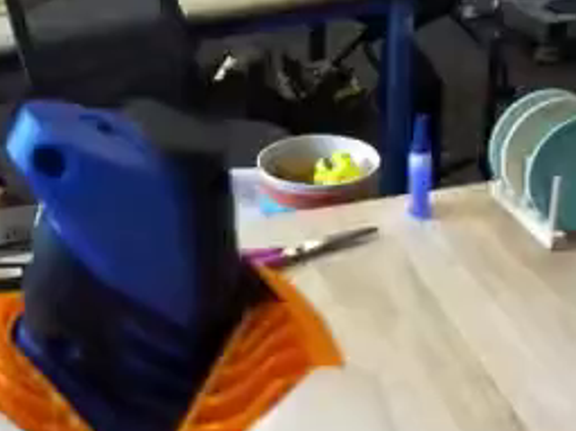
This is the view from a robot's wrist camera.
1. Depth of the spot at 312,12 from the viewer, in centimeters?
212.2 cm
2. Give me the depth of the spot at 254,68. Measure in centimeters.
258.5 cm
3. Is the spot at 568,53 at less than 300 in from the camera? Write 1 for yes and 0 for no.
1
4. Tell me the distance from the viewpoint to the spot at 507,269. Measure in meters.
0.812 m
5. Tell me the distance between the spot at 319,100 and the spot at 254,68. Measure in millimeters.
223 mm
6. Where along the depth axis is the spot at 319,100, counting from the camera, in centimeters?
261.0 cm
